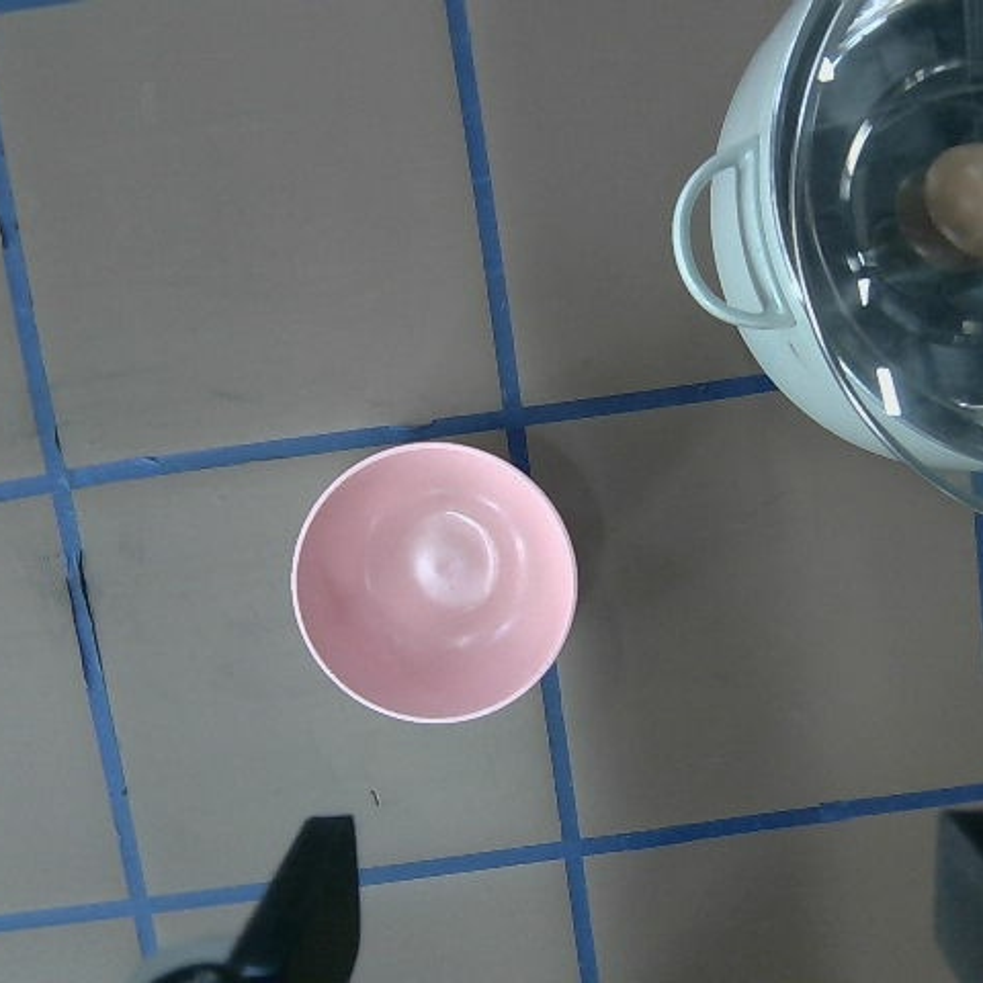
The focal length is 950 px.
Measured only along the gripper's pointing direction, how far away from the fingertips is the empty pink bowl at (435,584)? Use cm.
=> 33.4
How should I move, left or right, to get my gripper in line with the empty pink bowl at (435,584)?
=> left
